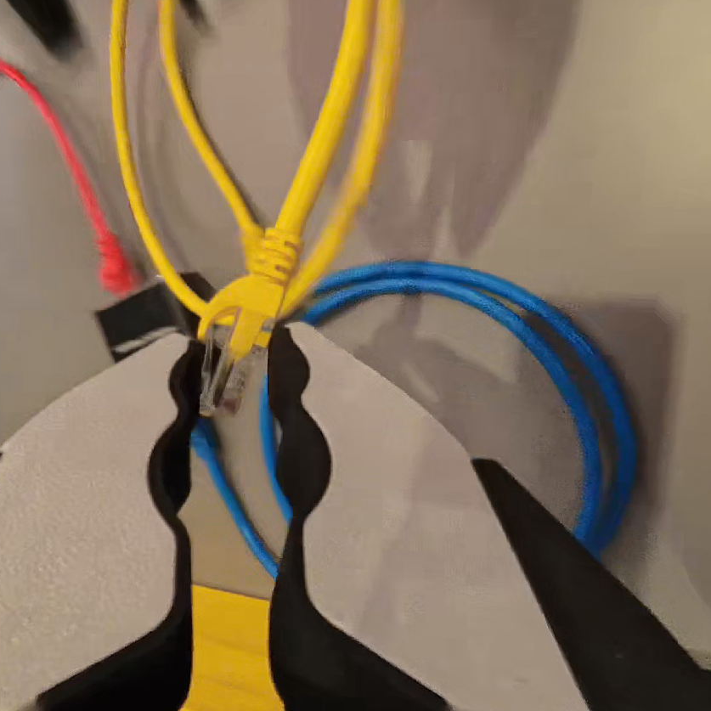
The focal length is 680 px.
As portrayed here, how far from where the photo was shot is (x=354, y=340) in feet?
0.96

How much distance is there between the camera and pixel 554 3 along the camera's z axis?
9.64 inches

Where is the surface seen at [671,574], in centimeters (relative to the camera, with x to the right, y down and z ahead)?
(10.9, 8.0, 26.4)

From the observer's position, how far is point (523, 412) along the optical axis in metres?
0.27

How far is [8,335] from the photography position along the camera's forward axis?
0.37 meters

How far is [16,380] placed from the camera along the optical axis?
37.1cm

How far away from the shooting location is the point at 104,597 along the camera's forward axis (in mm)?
69

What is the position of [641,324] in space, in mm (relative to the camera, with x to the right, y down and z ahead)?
(93, -9, 253)

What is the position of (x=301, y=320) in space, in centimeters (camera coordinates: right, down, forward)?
(-2.6, -1.4, 29.2)

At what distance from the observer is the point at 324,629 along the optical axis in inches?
2.75

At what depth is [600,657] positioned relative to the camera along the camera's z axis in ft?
0.24

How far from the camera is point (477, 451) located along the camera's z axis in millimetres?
282
